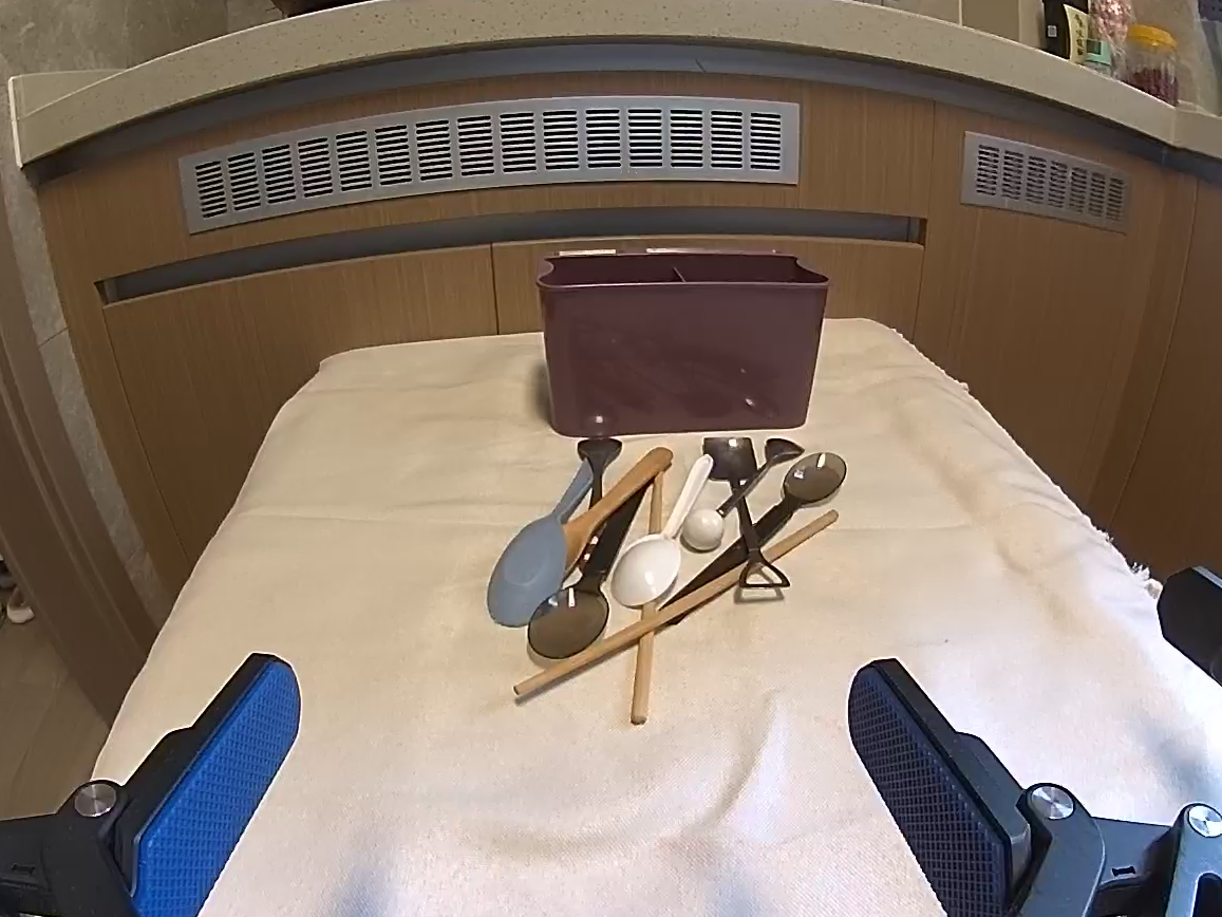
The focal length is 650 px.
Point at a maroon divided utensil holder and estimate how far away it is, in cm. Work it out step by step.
Pixel: (660, 340)
Endpoints: (545, 346), (819, 334)
Apparent span = sqrt((819 - 545)^2 + (346 - 334)^2) = 274 px
Physical span: about 17.8 cm
Distance from the camera = focal length * physical span / apparent span = 650 * 17.8 / 274 = 42.2 cm
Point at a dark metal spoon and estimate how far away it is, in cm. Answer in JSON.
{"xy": [571, 617], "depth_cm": 28.2}
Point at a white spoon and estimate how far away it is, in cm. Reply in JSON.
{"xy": [649, 564], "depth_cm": 30.4}
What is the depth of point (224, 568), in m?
0.328
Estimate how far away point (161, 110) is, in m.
0.453
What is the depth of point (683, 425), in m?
0.429
